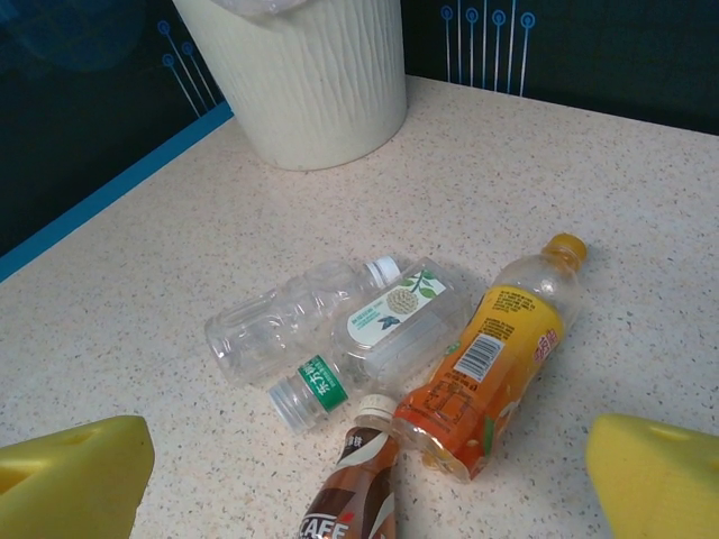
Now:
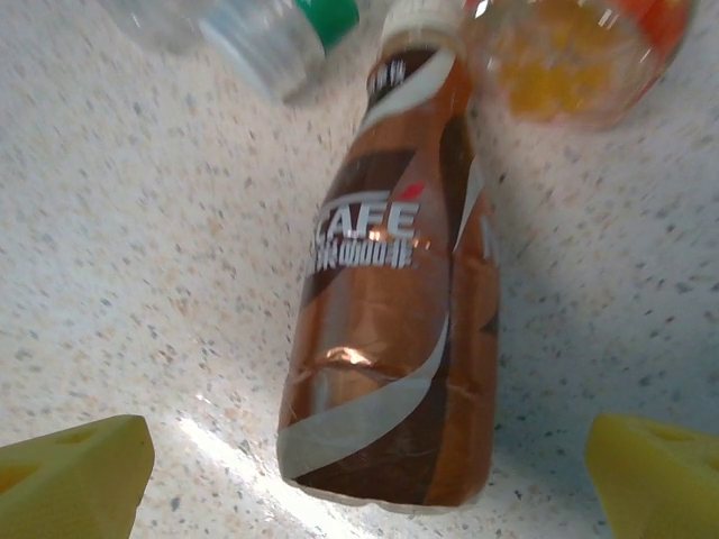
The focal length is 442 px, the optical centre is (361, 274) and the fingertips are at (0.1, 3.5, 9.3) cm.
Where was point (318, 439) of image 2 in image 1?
out of view
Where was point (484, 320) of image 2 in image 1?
out of view
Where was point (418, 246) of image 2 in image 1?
out of view
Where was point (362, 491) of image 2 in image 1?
out of view
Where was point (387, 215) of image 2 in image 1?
[333, 529]
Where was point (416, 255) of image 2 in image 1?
out of view
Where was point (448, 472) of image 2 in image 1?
out of view
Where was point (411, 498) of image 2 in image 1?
out of view
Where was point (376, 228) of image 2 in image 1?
[327, 535]
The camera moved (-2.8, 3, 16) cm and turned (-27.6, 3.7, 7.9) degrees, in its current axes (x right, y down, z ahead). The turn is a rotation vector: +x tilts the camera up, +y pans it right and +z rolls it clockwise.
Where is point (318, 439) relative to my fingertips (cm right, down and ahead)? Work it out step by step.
Match in image 1: out of view, so can't triangulate
Estimated depth ~ 10.1 cm
Right of the camera = (x - centre x) * depth / focal length = (318 - 361) * 10.1 / 442 = -1.0 cm
Down from the camera = (y - centre y) * depth / focal length = (439 - 274) * 10.1 / 442 = 3.8 cm
Offset = (right, down, depth) - fingertips = (-1.0, 3.8, 10.1) - (0.1, 3.5, 9.3) = (-1.1, 0.3, 0.8) cm
Would the fingertips close on that exact spot? maybe
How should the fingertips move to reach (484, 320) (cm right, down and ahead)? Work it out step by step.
Match in image 1: out of view, so can't triangulate
Estimated depth ~ 11.4 cm
Right of the camera = (x - centre x) * depth / focal length = (484 - 361) * 11.4 / 442 = 3.2 cm
Down from the camera = (y - centre y) * depth / focal length = (320 - 274) * 11.4 / 442 = 1.2 cm
Offset = (right, down, depth) - fingertips = (3.2, 1.2, 11.4) - (0.1, 3.5, 9.3) = (3.1, -2.3, 2.1) cm
Would the fingertips close on that exact spot? no
